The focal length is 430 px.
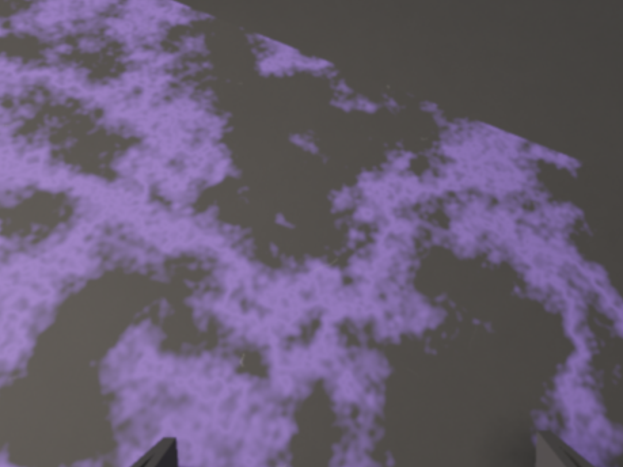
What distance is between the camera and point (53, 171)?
23.6 cm

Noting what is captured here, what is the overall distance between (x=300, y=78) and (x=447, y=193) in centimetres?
11.8

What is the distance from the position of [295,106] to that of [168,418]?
0.180 meters

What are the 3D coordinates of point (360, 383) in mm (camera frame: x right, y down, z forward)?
(22, 67, 191)

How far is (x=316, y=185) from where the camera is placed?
23.8 centimetres

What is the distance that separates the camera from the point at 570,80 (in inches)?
48.22

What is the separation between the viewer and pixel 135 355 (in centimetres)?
19.5

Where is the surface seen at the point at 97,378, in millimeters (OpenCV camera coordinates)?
(-90, 61, 190)

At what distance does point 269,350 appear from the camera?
0.645 ft

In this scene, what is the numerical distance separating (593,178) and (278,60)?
0.210 m

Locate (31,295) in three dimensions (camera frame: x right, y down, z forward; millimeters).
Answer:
(-125, 28, 206)

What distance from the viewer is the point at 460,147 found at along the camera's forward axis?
0.833 feet

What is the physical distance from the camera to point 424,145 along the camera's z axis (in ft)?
0.830

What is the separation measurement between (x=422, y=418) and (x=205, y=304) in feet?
0.365

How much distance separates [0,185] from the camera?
23.1cm

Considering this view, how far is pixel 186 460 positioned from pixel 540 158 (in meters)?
0.247

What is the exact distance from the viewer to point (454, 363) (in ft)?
0.642
